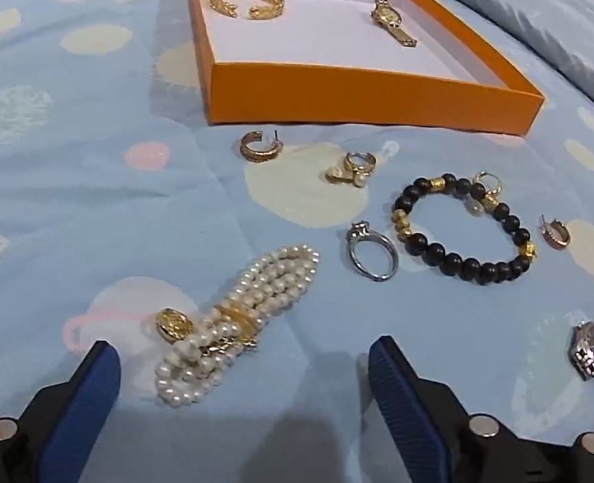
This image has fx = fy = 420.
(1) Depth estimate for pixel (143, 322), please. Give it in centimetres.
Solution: 12.4
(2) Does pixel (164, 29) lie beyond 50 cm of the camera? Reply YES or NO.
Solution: NO.
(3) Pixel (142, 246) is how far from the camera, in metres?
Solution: 0.141
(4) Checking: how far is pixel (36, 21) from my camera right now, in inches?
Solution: 9.3
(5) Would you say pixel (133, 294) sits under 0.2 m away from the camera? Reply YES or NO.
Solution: YES.
